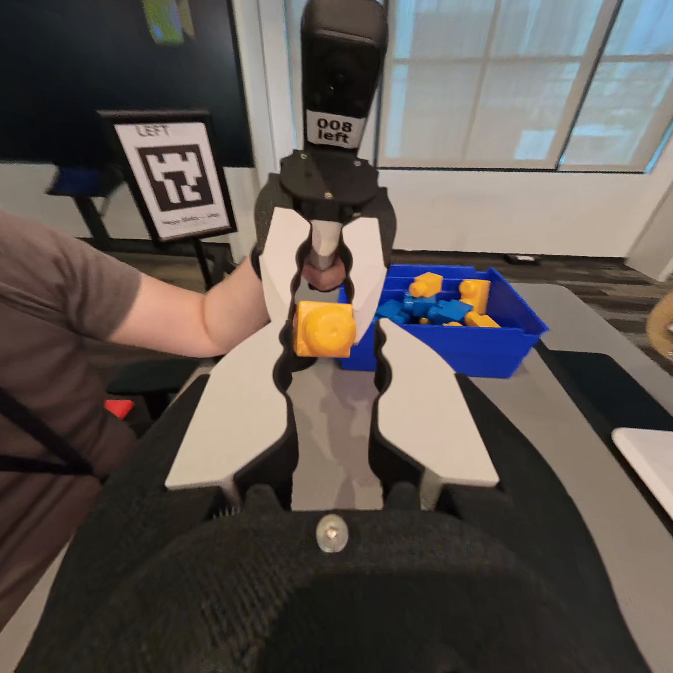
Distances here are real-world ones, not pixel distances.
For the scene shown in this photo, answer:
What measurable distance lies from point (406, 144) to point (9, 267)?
2846 millimetres

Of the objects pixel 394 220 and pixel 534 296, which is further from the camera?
pixel 534 296

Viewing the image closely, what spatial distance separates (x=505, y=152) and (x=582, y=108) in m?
0.55

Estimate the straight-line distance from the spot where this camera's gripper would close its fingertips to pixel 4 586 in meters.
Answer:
0.42

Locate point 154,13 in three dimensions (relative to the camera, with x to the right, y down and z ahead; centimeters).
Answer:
(-64.6, -114.6, 100.2)

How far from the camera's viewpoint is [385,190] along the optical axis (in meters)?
0.21

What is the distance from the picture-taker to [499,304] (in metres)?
0.50

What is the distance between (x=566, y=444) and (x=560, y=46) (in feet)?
10.07

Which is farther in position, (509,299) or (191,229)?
(191,229)

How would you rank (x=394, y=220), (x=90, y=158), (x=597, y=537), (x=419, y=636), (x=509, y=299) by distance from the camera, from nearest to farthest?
(x=419, y=636) → (x=394, y=220) → (x=597, y=537) → (x=509, y=299) → (x=90, y=158)

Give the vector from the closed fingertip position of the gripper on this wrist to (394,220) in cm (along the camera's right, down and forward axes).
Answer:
(4.3, -7.6, 5.6)

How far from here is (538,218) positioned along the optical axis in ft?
8.57

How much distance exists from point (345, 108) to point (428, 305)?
0.38 meters

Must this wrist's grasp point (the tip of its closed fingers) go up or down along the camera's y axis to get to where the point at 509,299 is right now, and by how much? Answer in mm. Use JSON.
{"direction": "up", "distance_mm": 54}

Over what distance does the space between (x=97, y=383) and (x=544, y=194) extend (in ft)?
10.83

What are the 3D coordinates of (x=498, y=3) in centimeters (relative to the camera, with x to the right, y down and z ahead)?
(111.1, -228.7, 194.0)

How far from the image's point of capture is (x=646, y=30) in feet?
6.35

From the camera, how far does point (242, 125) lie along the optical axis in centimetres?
116.6

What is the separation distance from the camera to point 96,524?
0.06 metres

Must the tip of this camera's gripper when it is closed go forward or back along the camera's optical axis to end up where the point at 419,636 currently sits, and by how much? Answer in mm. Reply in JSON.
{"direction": "back", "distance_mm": 106}

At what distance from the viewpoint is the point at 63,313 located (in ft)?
1.10

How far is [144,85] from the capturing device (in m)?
1.12

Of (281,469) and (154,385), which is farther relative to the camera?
(154,385)

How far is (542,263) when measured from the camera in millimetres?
2740

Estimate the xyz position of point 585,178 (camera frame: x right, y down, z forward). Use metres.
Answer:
(2.115, -1.343, 2.401)

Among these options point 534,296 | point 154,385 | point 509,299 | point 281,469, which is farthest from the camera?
point 534,296

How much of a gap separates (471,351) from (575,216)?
313.3cm
